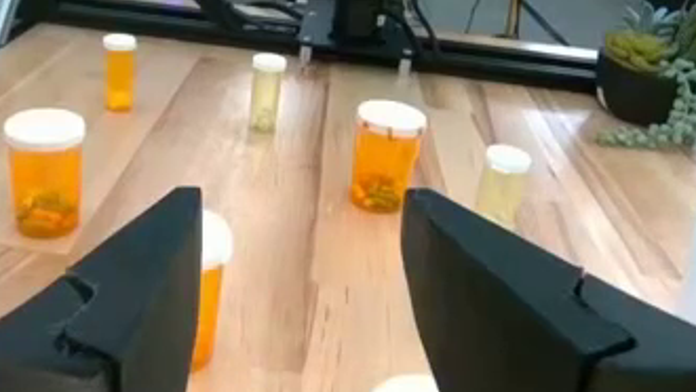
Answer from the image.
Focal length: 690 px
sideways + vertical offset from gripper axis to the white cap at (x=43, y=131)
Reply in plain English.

Shift 4.9 inches left and 3.8 inches down.

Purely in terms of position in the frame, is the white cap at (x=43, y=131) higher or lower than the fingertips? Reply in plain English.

In the frame, the white cap at (x=43, y=131) appears higher than the fingertips.

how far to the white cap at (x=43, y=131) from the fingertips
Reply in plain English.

Distance from the fingertips to the white cap at (x=43, y=131): 11.8 inches.

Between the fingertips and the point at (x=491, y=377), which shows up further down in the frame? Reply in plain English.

The point at (x=491, y=377) is further down in the frame.

